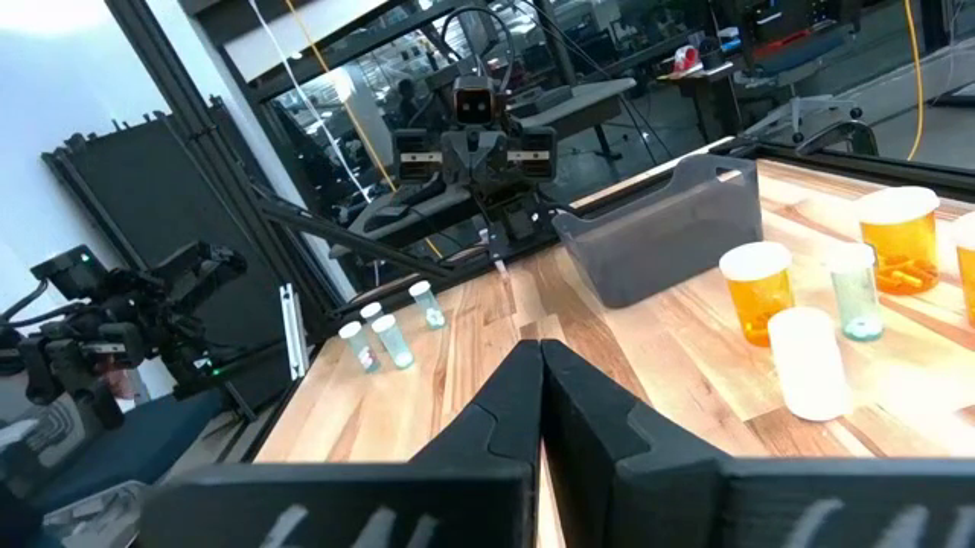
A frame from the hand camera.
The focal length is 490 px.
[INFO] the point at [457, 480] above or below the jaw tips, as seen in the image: Below.
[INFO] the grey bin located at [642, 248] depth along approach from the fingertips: 351 millimeters.
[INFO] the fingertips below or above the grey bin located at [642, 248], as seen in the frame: Below.
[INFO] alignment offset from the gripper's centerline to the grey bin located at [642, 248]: 124 millimeters to the right, then 87 millimeters down.
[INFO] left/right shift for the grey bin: 124 millimeters to the right.
